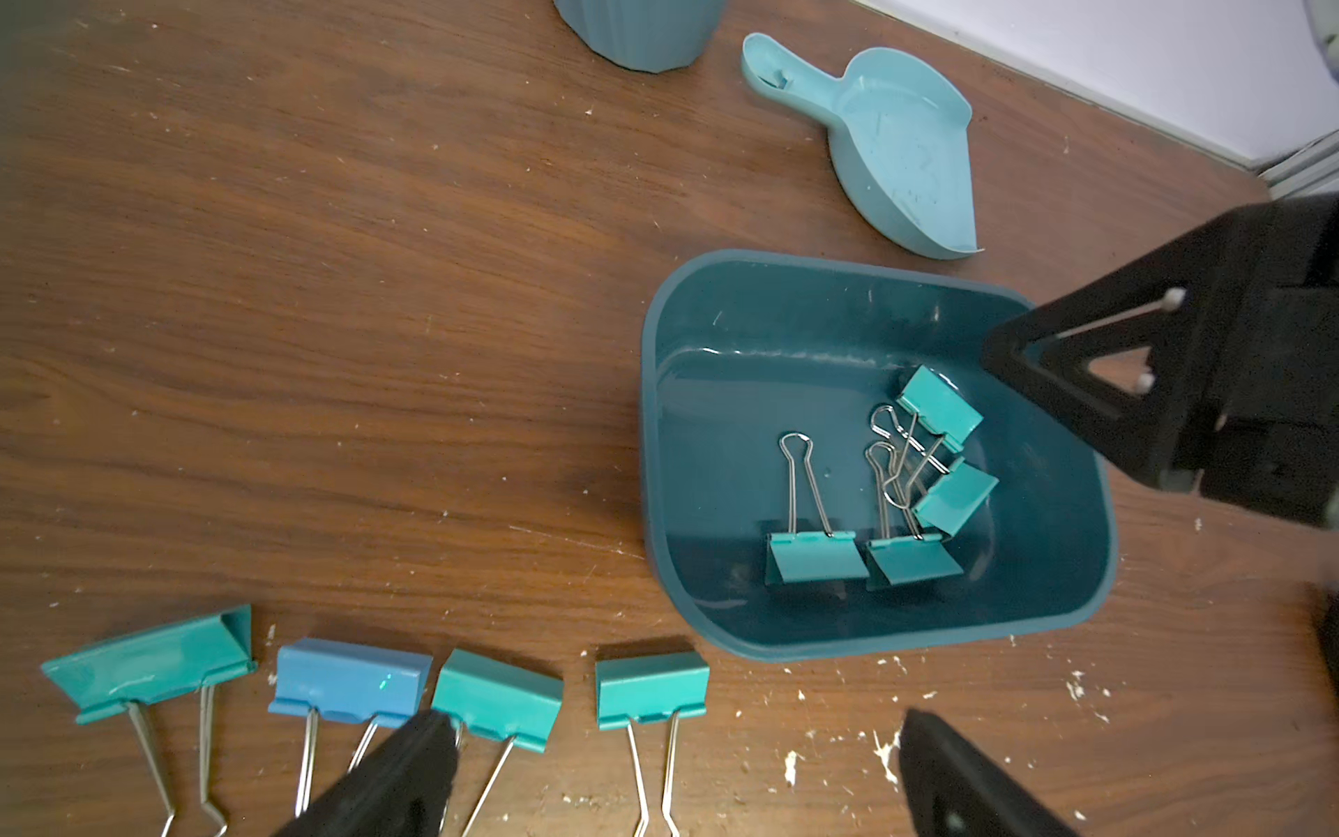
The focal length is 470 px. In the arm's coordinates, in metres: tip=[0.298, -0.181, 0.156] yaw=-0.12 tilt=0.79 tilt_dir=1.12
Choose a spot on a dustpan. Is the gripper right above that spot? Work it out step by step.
Dustpan: pixel (895, 111)
Spot straight below the gripper: (579, 636)
Error right in the image ≈ 0.214 m
Error up in the image ≈ 0.340 m
Image right, in the arm's axes = (cos(yaw), sin(yaw)) = (cos(-0.12), sin(-0.12)) = (0.993, -0.120)
Image up, in the arm's axes = (-sin(yaw), cos(yaw)) = (0.120, 0.993)
Move = error right × image right + error up × image up = 0.214 × (0.993, -0.120) + 0.340 × (0.120, 0.993) = (0.253, 0.312) m
Target = tip + move = (0.298, -0.181) + (0.253, 0.312) = (0.551, 0.131) m
Length of the move = √(0.253² + 0.312²) = 0.402 m
Lined up (within 0.02 m)? 0.402 ≥ 0.02, so no
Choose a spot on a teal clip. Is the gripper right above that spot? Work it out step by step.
Teal clip: pixel (806, 556)
Spot straight below the gripper: (579, 636)
Error right in the image ≈ 0.115 m
Error up in the image ≈ 0.035 m
Image right, in the arm's axes = (cos(yaw), sin(yaw)) = (cos(-0.12), sin(-0.12)) = (0.993, -0.120)
Image up, in the arm's axes = (-sin(yaw), cos(yaw)) = (0.120, 0.993)
Move = error right × image right + error up × image up = 0.115 × (0.993, -0.120) + 0.035 × (0.120, 0.993) = (0.118, 0.021) m
Target = tip + move = (0.298, -0.181) + (0.118, 0.021) = (0.416, -0.160) m
Length of the move = √(0.118² + 0.021²) = 0.120 m
Lined up (within 0.02 m)? 0.120 ≥ 0.02, so no
